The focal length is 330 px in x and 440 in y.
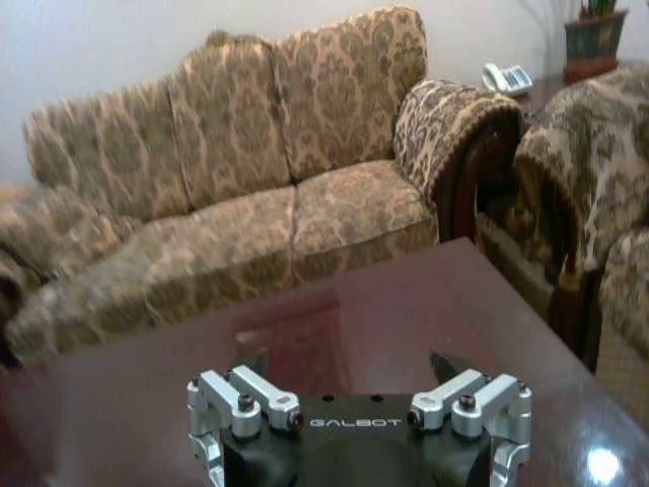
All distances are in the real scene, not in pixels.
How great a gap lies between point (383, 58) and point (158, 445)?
4.987 ft

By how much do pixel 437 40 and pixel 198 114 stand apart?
4.506ft

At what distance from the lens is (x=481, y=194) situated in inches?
50.41

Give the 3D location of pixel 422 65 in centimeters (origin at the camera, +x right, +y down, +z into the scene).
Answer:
(46.9, -68.4, 162.7)

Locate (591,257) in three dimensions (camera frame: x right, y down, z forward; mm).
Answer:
(714, 15, 884)

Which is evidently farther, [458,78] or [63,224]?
[458,78]

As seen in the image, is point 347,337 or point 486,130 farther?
point 486,130

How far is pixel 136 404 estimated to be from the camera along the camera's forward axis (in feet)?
2.170

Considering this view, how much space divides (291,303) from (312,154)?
38.49 inches

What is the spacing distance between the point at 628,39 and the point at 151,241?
9.156 feet

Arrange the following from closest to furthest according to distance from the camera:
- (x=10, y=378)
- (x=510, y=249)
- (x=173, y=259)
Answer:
(x=10, y=378), (x=173, y=259), (x=510, y=249)

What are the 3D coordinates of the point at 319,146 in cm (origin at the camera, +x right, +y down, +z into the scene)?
(-3.9, -39.0, 166.5)

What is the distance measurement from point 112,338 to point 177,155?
0.767 meters

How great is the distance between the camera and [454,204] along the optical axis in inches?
47.37

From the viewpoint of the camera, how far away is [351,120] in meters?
1.643

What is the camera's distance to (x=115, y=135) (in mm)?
1658

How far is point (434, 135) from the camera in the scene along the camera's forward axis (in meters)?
1.210

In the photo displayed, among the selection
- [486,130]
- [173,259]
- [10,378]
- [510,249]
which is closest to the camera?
[10,378]

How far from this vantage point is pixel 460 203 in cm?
120.1

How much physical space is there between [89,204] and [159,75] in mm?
660

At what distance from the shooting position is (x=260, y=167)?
168.6 cm

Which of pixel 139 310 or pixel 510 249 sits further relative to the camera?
pixel 510 249

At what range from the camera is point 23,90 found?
1.853 m
